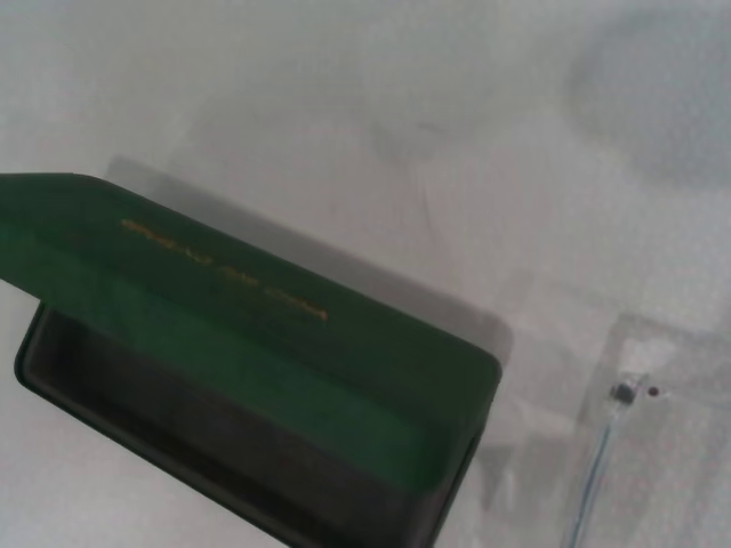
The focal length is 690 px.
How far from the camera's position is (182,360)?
0.164 meters

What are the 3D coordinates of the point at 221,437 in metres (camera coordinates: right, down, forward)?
(-0.051, 0.055, 0.234)

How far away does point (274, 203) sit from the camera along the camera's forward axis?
9.63 inches

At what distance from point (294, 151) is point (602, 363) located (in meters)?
0.125

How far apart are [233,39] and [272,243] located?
7.9cm

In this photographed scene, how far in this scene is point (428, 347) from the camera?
7.35 inches

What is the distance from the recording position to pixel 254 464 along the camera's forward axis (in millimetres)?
230

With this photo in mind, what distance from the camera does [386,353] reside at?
6.91 inches

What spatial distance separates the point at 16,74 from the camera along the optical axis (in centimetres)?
28.7

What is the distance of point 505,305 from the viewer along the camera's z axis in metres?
0.217

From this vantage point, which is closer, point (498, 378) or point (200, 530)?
point (498, 378)

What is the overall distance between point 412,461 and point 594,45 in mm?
145

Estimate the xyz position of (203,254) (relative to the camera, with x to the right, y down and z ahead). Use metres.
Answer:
(-0.049, -0.006, 0.199)

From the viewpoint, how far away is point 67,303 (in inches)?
6.89

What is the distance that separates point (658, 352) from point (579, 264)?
1.33 inches

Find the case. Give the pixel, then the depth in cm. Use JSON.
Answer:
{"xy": [252, 344], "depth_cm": 16.0}

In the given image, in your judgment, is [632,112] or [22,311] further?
[22,311]
